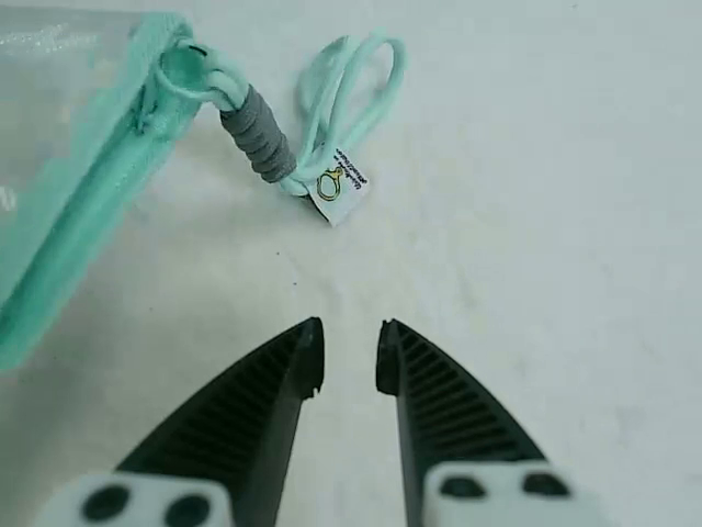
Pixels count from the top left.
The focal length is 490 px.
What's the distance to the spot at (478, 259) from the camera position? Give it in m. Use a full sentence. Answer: Relative to the camera, the spot at (478, 259) sits at a depth of 0.226 metres.
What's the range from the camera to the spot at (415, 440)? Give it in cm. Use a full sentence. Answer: The distance from the camera to the spot at (415, 440) is 9.1 centimetres.
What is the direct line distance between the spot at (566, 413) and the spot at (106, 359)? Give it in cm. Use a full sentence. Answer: The spot at (106, 359) lies at a distance from the spot at (566, 413) of about 19.1 centimetres.
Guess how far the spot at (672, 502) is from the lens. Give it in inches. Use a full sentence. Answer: In camera coordinates, the spot at (672, 502) has a depth of 7.8 inches.
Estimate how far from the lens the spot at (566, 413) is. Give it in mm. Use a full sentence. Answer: The spot at (566, 413) lies at roughly 207 millimetres from the camera.
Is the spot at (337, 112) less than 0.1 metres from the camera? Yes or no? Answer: no
